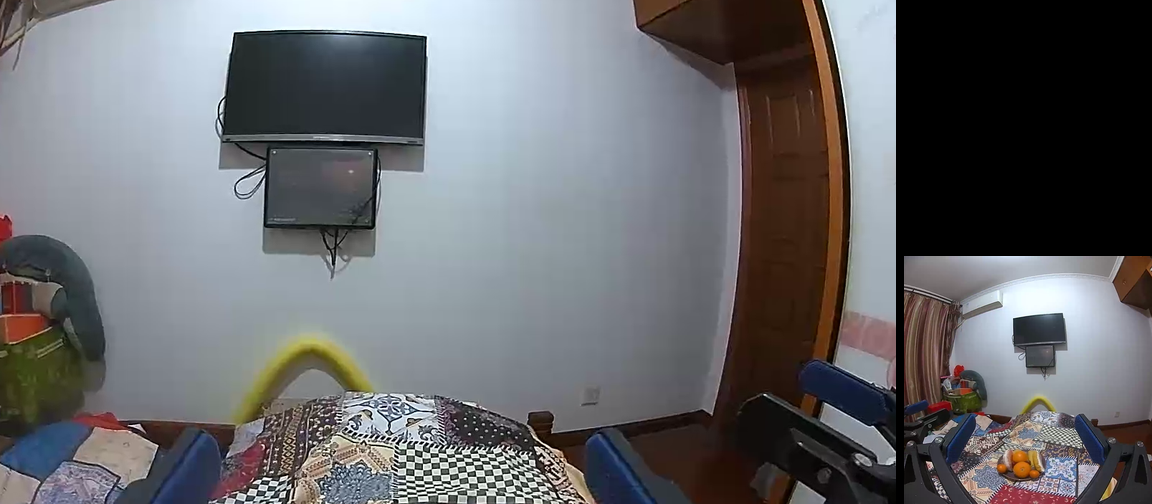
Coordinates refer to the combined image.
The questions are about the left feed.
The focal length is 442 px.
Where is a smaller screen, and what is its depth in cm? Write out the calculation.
Location: (320, 187)
Edges: (264, 190), (377, 193)
Apparent span = √((377 − 264)² + (193 − 190)²) = 113 px
Physical span ≈ 39.8 cm
Depth = focal length × physical span / apparent span = 442 × 39.8 / 113 = 155.7 cm
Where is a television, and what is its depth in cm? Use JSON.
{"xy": [324, 86], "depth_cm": 140.3}
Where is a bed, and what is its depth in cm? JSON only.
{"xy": [373, 476], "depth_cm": 69.3}
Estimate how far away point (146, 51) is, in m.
1.318
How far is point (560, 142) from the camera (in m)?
1.641
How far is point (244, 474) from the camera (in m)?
0.701
